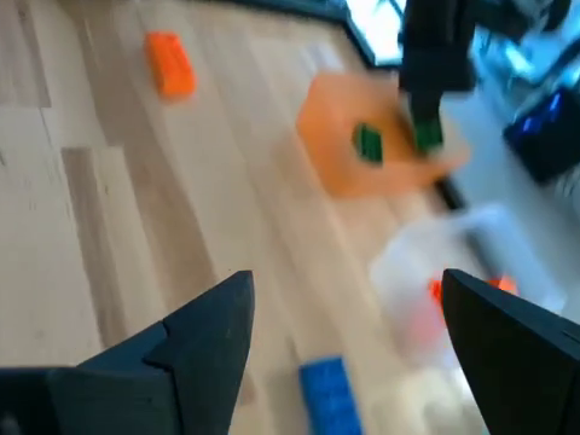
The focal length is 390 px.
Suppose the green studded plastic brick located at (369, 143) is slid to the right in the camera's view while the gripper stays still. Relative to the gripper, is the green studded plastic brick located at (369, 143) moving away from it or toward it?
Away from it
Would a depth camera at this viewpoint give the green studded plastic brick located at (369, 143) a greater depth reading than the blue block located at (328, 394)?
Yes
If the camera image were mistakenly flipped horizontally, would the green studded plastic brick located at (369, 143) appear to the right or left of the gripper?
Left
